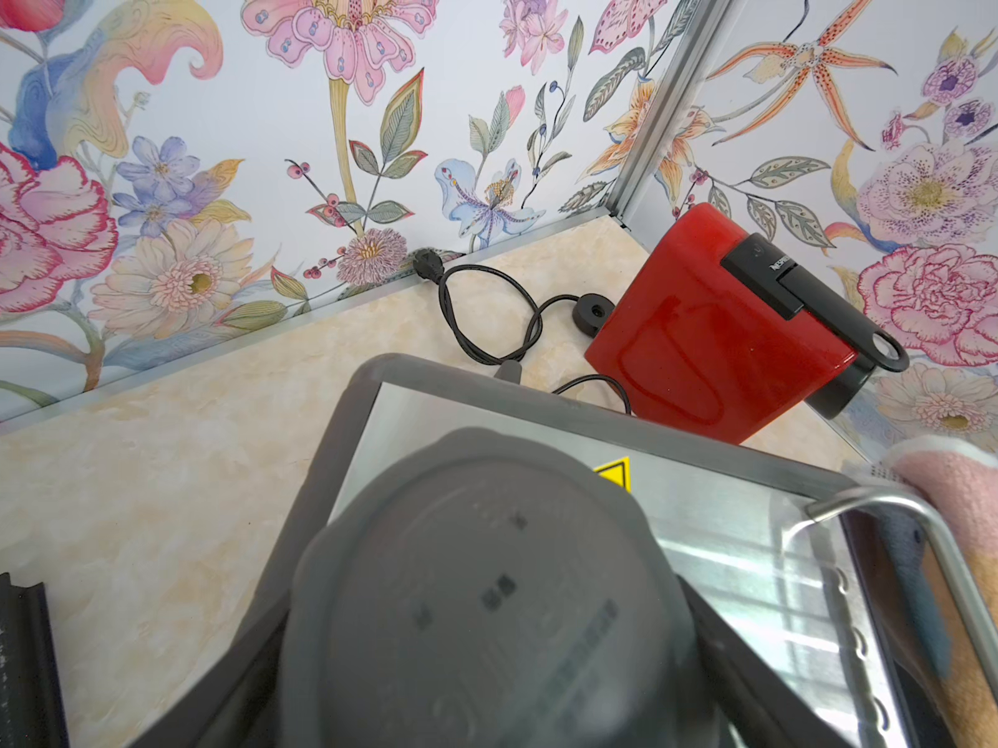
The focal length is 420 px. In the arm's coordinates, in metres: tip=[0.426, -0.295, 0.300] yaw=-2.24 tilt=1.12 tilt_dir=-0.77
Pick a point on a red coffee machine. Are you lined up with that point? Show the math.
Red coffee machine: pixel (728, 338)
Going straight down, the gripper lands at: (492, 601)
Gap right in the image ≈ 0.250 m
Gap up in the image ≈ 0.231 m
Image right, in the arm's axes = (cos(yaw), sin(yaw)) = (cos(-2.24), sin(-2.24)) = (-0.620, -0.784)
Image up, in the arm's axes = (-sin(yaw), cos(yaw)) = (0.784, -0.620)
Move = gap right × image right + gap up × image up = 0.250 × (-0.620, -0.784) + 0.231 × (0.784, -0.620) = (0.026, -0.339) m
New position = tip + move = (0.426, -0.295) + (0.026, -0.339) = (0.452, -0.634) m
Distance to move = √(0.026² + (-0.339)²) = 0.340 m
Lined up (within 0.02 m)? 0.340 ≥ 0.02, so no
